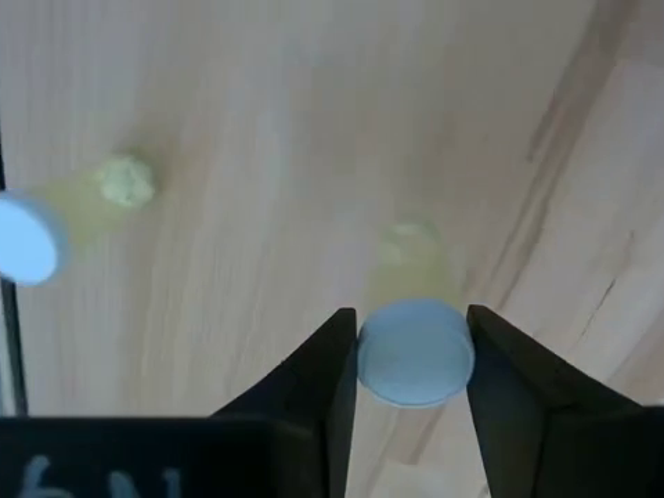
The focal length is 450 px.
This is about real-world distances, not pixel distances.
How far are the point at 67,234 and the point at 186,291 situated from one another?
79 millimetres

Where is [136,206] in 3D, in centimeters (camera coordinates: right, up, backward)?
(-7.8, 1.7, -18.4)

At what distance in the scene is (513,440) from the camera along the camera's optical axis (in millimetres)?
71

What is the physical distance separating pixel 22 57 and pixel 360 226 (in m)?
0.14

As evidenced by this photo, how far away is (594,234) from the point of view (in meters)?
0.21

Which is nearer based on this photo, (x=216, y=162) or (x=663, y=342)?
(x=216, y=162)

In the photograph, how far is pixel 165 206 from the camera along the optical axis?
0.617 ft

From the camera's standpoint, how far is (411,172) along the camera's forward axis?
164mm

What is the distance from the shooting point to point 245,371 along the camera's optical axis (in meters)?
0.23

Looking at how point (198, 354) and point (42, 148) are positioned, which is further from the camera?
point (198, 354)

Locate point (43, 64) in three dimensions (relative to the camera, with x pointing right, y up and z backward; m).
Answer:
(-0.104, 0.067, -0.168)

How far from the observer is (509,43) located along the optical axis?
0.457 ft

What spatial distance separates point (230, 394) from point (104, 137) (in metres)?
0.14

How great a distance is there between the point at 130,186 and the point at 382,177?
0.10m

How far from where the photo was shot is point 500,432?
0.08 m

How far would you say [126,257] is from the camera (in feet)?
0.67

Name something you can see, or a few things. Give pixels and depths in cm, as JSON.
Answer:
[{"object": "white cap", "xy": [417, 352], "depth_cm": 9.0}]

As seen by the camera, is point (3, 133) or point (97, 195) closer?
point (97, 195)
